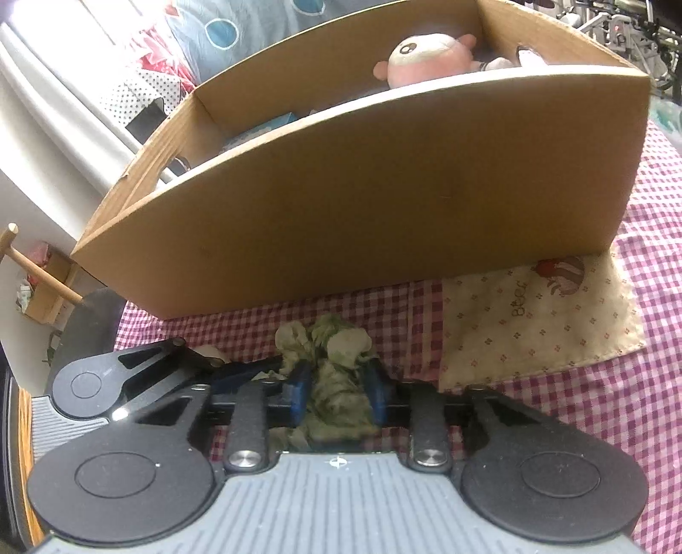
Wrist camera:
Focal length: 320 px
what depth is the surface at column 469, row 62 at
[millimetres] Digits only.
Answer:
229
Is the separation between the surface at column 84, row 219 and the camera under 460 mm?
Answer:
No
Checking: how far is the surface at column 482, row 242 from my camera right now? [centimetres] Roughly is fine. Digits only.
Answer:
15
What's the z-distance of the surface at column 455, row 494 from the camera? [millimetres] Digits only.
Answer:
47
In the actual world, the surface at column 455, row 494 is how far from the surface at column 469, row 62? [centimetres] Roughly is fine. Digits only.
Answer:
33
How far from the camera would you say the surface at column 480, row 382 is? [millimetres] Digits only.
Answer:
148
